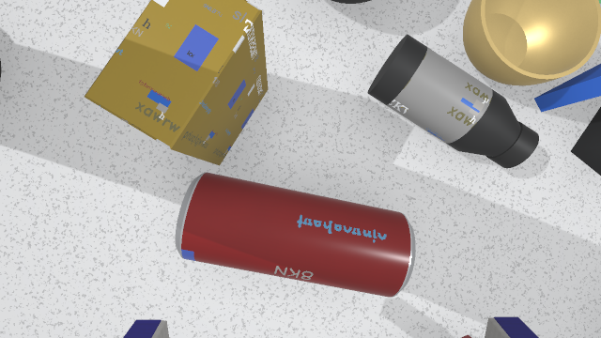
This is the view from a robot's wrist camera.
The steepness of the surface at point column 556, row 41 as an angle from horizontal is 64°.
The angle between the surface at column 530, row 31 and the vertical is 46°.
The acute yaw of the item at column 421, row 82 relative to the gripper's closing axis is 32°.
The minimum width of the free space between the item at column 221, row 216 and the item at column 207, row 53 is 0.6 centimeters.
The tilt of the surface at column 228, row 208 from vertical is 68°.
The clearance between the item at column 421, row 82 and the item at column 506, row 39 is 1.0 centimeters.
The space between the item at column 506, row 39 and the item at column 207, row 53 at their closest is 13.7 centimeters.
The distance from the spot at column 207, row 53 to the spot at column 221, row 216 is 8.4 centimeters.
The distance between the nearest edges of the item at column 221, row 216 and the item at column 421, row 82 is 5.9 centimeters.
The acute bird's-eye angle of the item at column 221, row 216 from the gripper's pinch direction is 12°.
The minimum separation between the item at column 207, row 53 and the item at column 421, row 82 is 6.9 centimeters.
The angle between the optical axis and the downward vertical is 5°.
